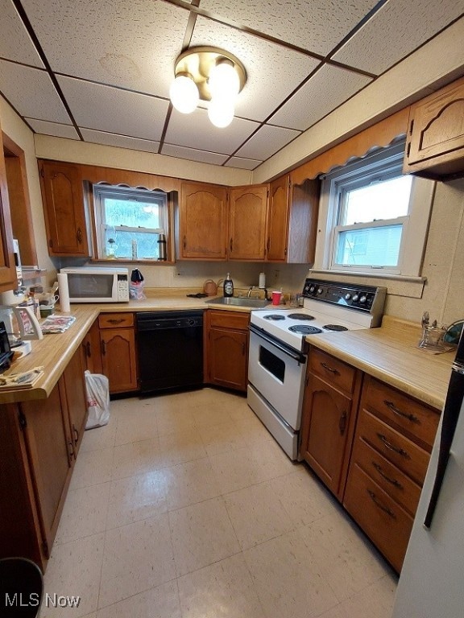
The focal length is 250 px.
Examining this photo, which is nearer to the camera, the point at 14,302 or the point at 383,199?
the point at 14,302

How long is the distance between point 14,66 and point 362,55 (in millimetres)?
1751

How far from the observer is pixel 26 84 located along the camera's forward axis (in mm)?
1448

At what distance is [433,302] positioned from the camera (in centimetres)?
143

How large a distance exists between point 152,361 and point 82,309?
0.75 metres

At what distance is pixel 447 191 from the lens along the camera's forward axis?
1.34 metres

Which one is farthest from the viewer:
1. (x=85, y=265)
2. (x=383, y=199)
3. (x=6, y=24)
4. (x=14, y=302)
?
(x=85, y=265)

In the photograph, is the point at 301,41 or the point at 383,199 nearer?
the point at 301,41

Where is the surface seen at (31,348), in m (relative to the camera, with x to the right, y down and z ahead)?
(-0.98, 0.19, 1.22)

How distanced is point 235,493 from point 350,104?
239cm

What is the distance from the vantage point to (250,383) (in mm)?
2271

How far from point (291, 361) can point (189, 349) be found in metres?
1.14

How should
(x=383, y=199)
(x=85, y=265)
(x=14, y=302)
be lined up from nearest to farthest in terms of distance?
(x=14, y=302), (x=383, y=199), (x=85, y=265)

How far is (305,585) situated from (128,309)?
6.65 feet

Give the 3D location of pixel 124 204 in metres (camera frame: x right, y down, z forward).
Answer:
(-1.16, -1.12, 2.69)

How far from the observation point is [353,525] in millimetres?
1299

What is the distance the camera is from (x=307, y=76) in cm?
133

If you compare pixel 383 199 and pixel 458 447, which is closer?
pixel 458 447

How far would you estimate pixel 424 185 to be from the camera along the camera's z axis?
4.75 ft

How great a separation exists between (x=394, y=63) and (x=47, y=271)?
279cm

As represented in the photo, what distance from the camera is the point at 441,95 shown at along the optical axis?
105 cm

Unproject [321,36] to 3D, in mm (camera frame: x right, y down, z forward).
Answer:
(389, -1182, 1082)

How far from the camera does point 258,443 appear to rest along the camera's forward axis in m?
1.84
